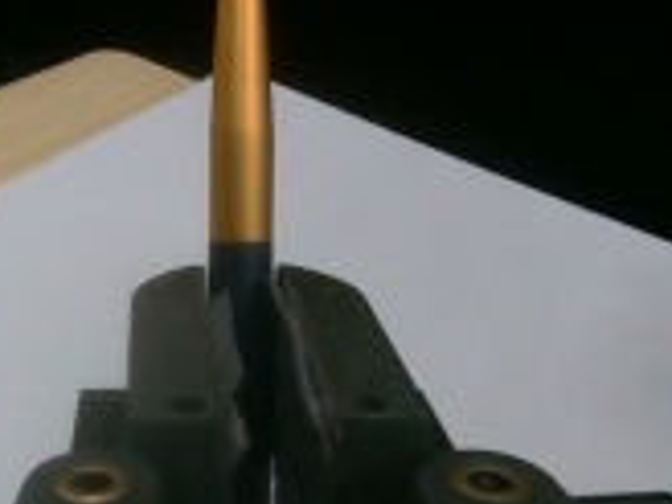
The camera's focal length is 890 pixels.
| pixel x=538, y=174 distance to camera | 112.9 centimeters |
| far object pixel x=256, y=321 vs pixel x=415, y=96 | Pixel x=415, y=96 |
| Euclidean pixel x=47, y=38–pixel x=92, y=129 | 97.3 centimeters |
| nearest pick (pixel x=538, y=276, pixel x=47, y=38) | Pixel x=538, y=276 |
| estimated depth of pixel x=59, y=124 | 53.7 centimeters |
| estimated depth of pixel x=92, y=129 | 54.2 centimeters |
